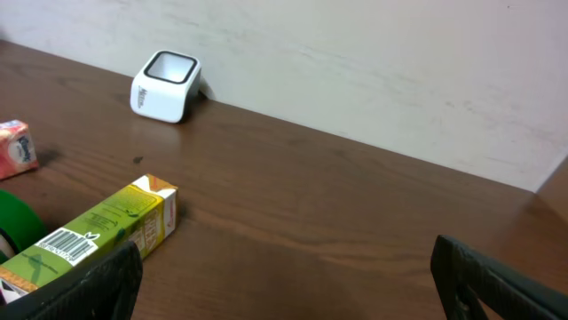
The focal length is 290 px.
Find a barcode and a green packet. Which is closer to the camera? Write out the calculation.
Barcode: at (66, 244), depth: about 19.6 cm
Green packet: at (135, 217), depth: about 23.1 cm
Depths: 19.6 < 23.1
Closer: barcode
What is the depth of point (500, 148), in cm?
60.6
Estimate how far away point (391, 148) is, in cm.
63.2
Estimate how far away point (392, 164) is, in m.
0.572
